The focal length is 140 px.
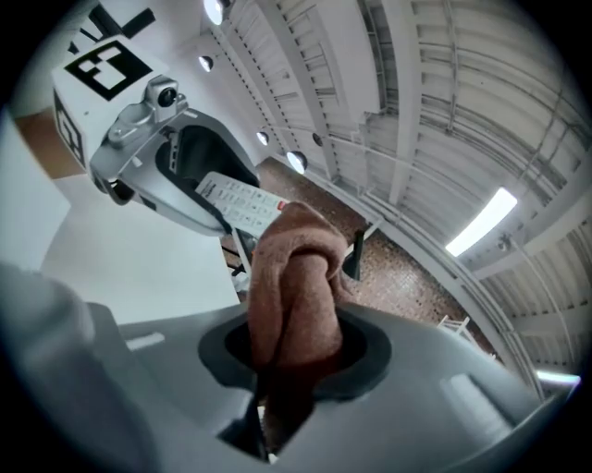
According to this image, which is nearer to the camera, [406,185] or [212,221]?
[212,221]

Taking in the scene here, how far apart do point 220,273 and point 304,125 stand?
429.4 centimetres

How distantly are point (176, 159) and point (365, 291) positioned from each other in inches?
109.29

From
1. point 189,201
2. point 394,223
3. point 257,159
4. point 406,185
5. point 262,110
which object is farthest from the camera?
point 257,159

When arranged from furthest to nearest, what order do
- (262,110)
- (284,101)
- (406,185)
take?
(262,110) > (284,101) > (406,185)

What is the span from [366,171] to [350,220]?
112.0 cm

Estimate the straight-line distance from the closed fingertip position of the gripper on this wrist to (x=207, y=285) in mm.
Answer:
311

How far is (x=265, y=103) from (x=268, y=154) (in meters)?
2.870

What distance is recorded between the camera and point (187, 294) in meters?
0.237

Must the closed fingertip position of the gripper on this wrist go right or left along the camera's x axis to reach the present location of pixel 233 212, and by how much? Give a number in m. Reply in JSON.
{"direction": "left", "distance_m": 0.054}

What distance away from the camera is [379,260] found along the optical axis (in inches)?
93.95

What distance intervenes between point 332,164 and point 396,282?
10.116ft

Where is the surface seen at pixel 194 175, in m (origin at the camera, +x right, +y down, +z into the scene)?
(-0.129, -0.070, 0.146)

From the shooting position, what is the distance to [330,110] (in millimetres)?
2225

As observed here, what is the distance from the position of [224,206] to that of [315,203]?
3653 mm

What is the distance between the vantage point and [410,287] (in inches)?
76.24

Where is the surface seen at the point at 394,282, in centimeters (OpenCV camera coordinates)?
(172.8, 91.4, 209.8)

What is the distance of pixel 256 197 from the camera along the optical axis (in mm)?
142

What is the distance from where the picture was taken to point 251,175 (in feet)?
0.473

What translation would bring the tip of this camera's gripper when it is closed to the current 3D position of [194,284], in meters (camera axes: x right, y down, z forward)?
(-0.234, 0.073, 0.169)

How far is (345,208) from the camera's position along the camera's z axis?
3239mm

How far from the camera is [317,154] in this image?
3.982 m

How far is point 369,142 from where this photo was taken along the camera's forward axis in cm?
195.0

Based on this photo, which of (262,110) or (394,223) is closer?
(394,223)

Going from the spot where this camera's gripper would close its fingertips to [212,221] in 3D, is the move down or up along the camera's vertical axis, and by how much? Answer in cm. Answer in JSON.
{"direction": "up", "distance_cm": 6.1}

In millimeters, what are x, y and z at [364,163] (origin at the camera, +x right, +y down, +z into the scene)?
(1201, -1199, 2186)

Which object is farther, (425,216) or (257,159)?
(257,159)
